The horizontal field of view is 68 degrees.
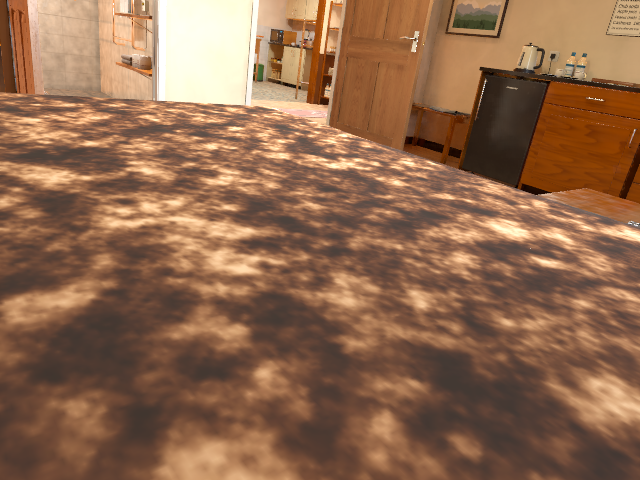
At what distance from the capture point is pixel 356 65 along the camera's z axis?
4.188 meters

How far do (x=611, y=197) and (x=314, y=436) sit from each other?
6.170ft

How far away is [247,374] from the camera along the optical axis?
313 millimetres

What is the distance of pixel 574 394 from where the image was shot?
1.125 ft

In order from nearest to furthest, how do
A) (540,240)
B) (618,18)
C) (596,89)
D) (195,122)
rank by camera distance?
(540,240), (195,122), (596,89), (618,18)

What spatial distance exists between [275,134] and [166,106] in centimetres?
38.9

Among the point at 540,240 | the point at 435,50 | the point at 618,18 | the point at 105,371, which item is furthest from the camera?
the point at 435,50

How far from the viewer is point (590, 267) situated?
594 millimetres

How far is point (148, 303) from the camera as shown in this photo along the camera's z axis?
1.236 ft

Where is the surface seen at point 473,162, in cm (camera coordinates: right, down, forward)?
(134.8, -68.1, 412.8)

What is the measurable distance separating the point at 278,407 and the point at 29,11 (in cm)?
252.2

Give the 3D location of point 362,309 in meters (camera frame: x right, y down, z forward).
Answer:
(0.038, 0.061, 0.415)

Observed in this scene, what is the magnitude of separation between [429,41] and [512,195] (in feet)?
15.039

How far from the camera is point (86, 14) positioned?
17.922 feet

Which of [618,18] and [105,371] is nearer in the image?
[105,371]

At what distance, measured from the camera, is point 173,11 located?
3322 mm

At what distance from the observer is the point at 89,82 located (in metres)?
5.743

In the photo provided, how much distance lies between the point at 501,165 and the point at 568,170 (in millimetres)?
561

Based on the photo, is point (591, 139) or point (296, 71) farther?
point (296, 71)

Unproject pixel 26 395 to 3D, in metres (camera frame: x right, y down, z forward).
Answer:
(-0.169, 0.089, 0.270)

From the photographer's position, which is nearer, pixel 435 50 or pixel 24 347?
pixel 24 347

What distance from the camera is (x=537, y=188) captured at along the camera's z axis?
3742mm

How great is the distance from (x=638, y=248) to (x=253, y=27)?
11.789 ft
